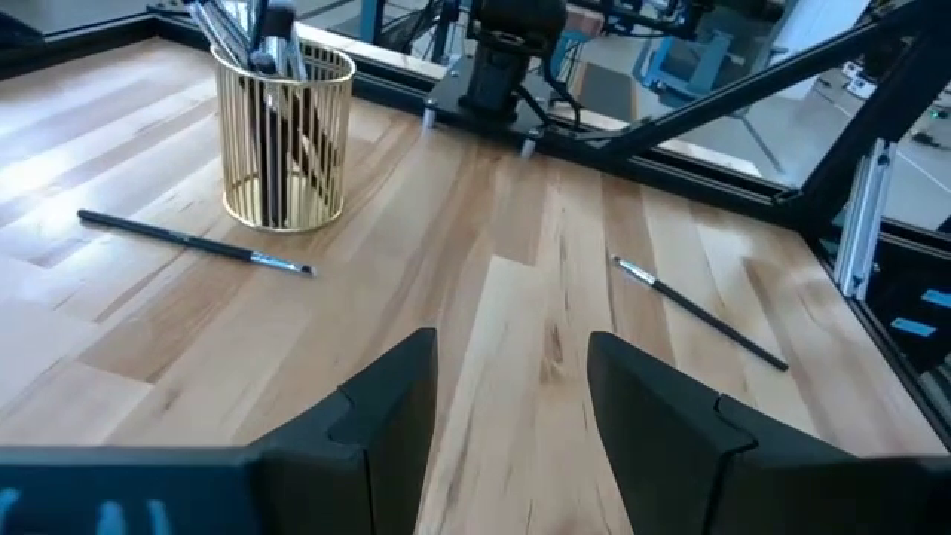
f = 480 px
* **fingertip-to-thin black-handled makeup brush at column 629, row 266 lateral offset (centimeters):** right by 11
* **the thin black-handled makeup brush at column 629, row 266 approach-axis distance ahead of gripper (centimeters):** 27
